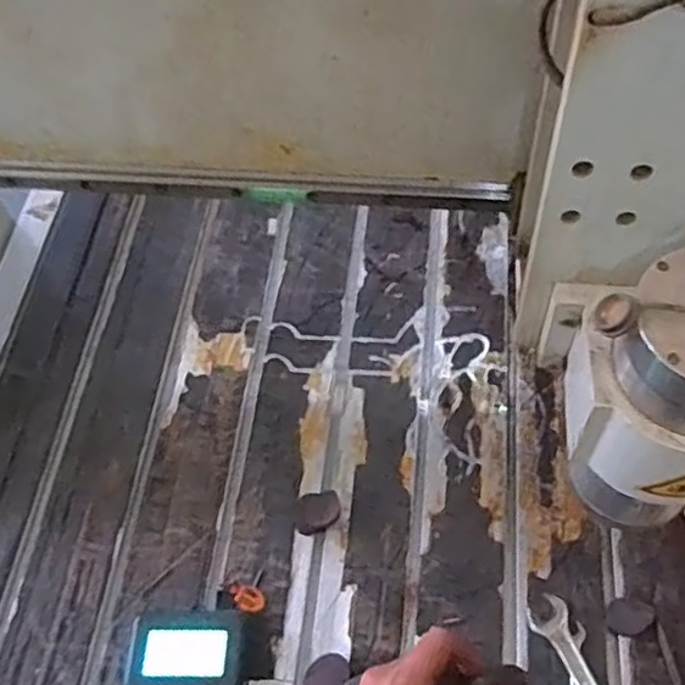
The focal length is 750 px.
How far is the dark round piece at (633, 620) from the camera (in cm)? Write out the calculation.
Edges: (604, 618), (656, 618)
True size ≈ 5.0 cm
Size in the image = 656 − 604 = 52 px
Depth = focal length × true size / size in the image = 750 × 5.0 / 52 = 72.1 cm
